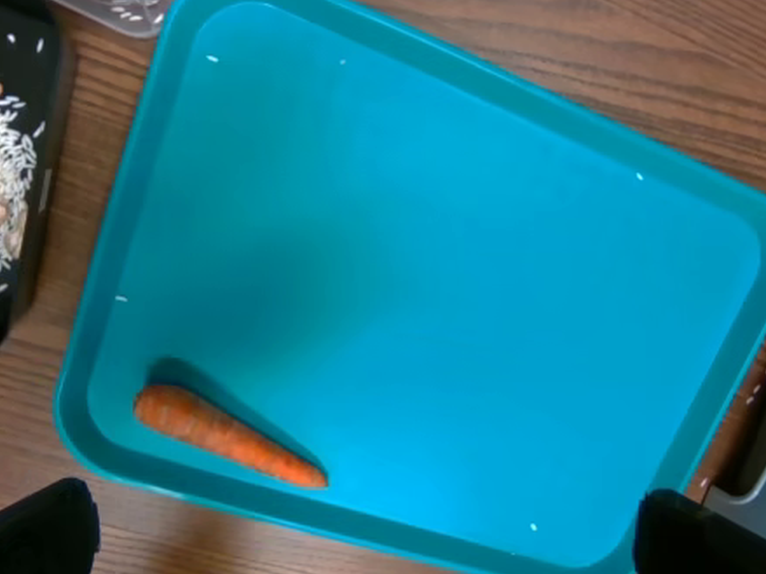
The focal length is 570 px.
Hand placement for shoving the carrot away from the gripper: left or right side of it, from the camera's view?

right

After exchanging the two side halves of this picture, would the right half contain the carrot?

yes

